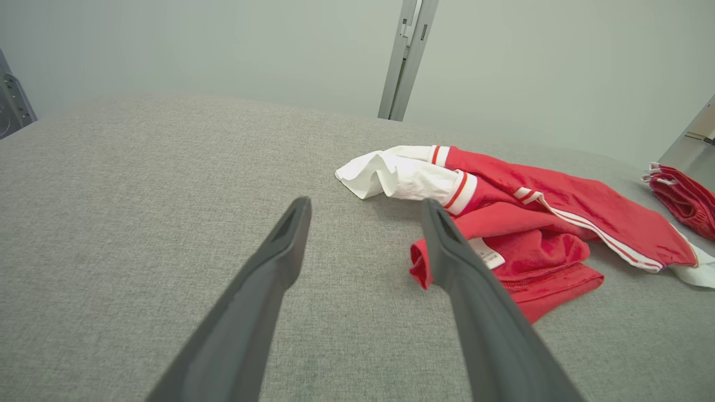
Q: From the surface at (490, 320), how far is the surface at (75, 240)? Measure in mm. A rough figure will do. Spell it out.
A: two hundred sixty-seven millimetres
Q: When you look at this photo, can you tell me which of the two, the surface at (545, 101) or the surface at (75, 240), is positioned farther away from the camera that took it?
A: the surface at (545, 101)
Q: Is the surface at (547, 312) at a shallower depth than the surface at (287, 330)? Write 1 for yes and 0 for no.
A: 0
Q: Camera-wise, the surface at (490, 320) or the surface at (397, 281), which is closer?
A: the surface at (490, 320)
Q: Does the surface at (347, 117) fall at a range of less than 300 millimetres from the camera? Write 1 for yes and 0 for no.
A: 0
